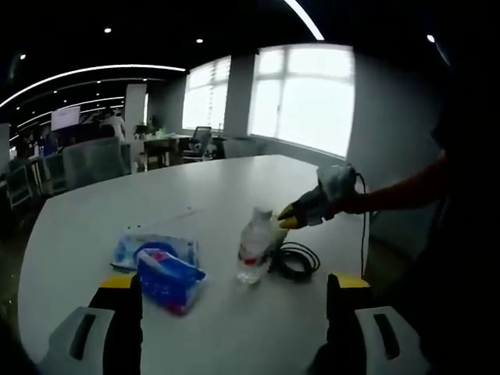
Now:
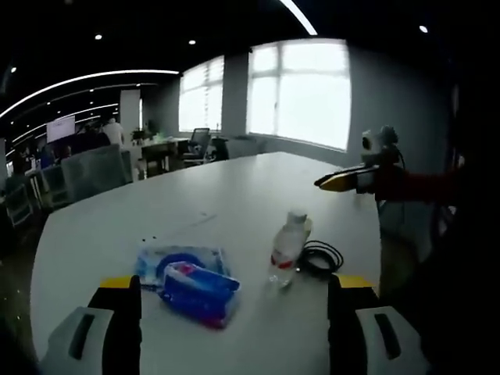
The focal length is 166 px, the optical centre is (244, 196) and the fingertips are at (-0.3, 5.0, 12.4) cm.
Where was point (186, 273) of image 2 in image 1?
[158, 260]
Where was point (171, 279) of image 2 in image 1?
[143, 263]
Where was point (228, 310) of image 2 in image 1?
[189, 297]
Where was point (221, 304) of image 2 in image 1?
[183, 290]
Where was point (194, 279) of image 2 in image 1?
[163, 265]
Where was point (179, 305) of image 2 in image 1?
[147, 289]
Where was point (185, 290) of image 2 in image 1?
[153, 274]
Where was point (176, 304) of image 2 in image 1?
[146, 287]
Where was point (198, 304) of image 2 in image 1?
[164, 289]
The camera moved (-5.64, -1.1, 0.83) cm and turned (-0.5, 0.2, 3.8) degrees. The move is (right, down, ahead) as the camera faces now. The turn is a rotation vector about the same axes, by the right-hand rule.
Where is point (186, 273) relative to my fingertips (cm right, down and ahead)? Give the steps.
Same point in image 1: (158, 260)
Lens distortion: too large to triangulate
Estimated depth ≈ 27.8 cm
Right of the camera ≈ -11.1 cm
Down from the camera ≈ 14.5 cm
Offset = (right, down, depth) - fingertips = (-11.1, 14.5, 27.8) - (-0.3, 5.0, 12.4) = (-10.8, 9.5, 15.4) cm
Between the fingers? no
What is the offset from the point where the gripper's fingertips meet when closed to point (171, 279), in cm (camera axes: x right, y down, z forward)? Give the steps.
Same point in image 1: (143, 263)
Lens distortion: too large to triangulate
Estimated depth ≈ 26.9 cm
Right of the camera ≈ -14.1 cm
Down from the camera ≈ 15.8 cm
Offset = (right, down, depth) - fingertips = (-14.1, 15.8, 26.9) - (-0.3, 5.0, 12.4) = (-13.8, 10.8, 14.5) cm
Between the fingers? no
